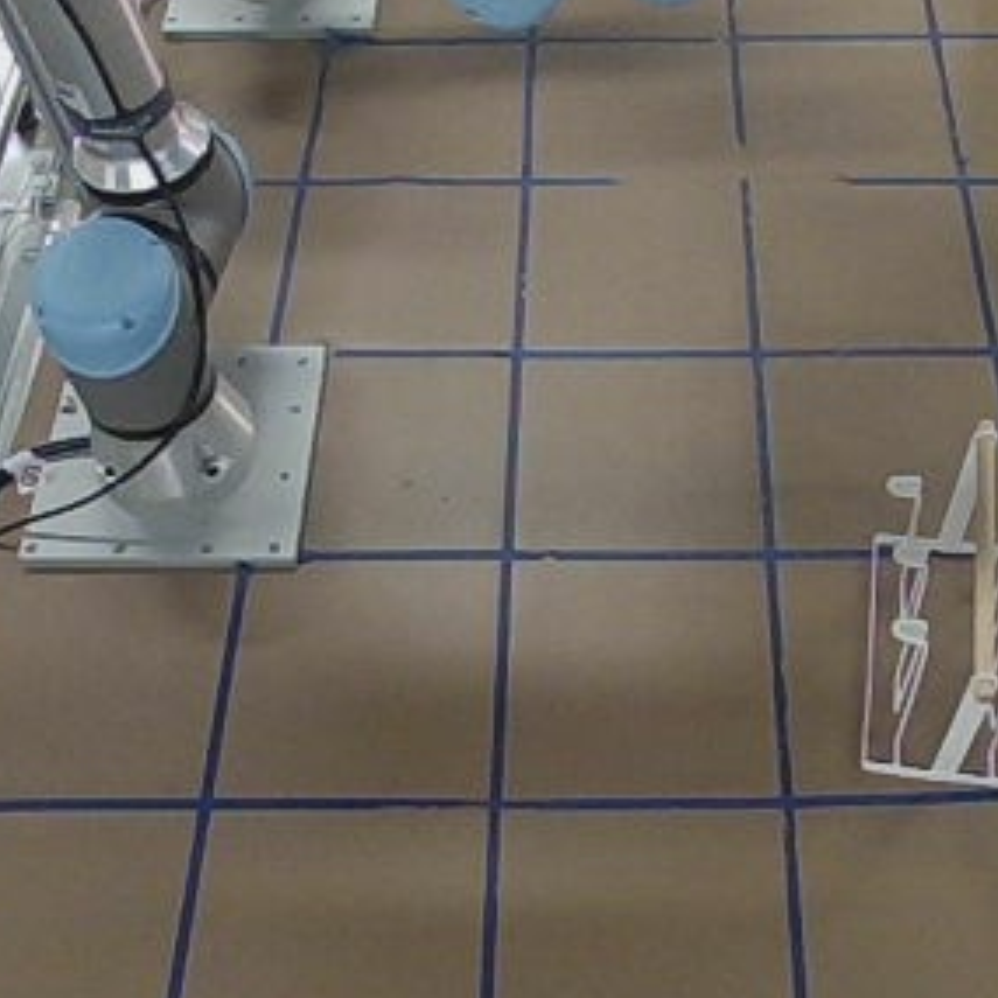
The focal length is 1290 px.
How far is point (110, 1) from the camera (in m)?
0.95
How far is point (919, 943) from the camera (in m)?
1.00
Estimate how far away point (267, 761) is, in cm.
108.3
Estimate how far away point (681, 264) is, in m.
1.36
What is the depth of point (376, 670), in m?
1.12
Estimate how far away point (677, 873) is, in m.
1.03
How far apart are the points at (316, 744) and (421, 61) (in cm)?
87.4
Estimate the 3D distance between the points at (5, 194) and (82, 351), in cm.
174.8
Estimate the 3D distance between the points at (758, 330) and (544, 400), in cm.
23.2
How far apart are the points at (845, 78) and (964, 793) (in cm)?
88.8
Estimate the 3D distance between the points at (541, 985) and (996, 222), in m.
0.93
